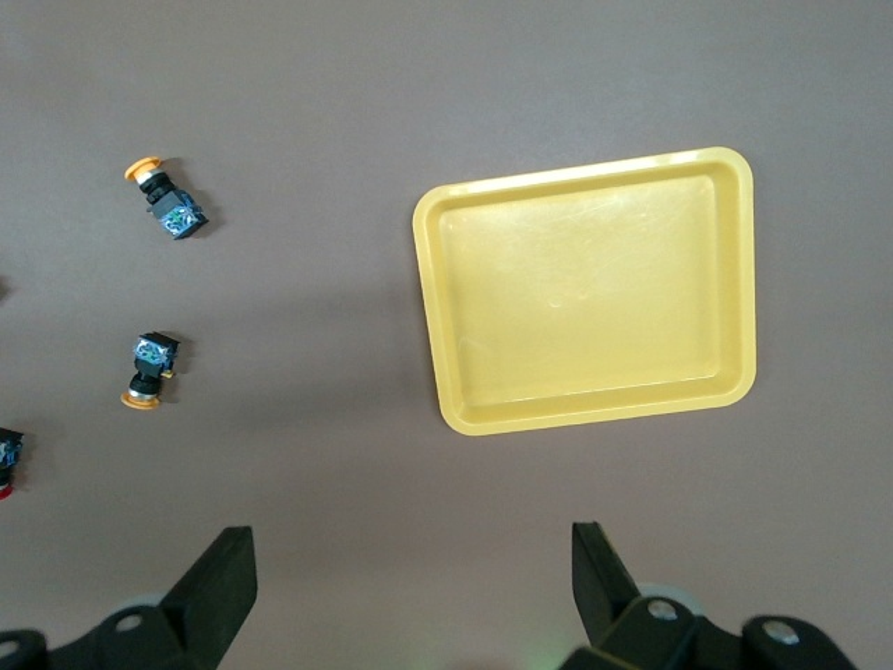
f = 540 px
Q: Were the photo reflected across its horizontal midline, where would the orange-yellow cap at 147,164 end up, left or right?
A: left
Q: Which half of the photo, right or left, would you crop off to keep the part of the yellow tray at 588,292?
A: left
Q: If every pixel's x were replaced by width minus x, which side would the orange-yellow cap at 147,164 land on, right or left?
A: right
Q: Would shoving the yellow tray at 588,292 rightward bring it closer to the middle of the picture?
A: no
